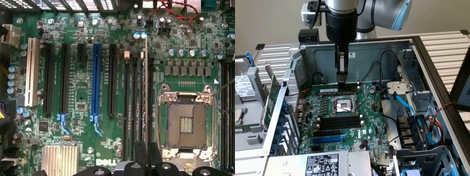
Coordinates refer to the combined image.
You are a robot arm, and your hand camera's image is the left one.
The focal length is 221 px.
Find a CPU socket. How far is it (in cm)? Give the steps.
Location: (186, 122)
Edges: (186, 91), (186, 162)
Apparent span = 162 - 91 = 71 px
True span ≈ 8.8 cm
Depth = focal length × true span / apparent span = 221 × 8.8 / 71 = 27.4 cm
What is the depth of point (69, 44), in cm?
29.0
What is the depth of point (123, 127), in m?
0.28
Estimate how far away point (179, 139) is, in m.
0.28
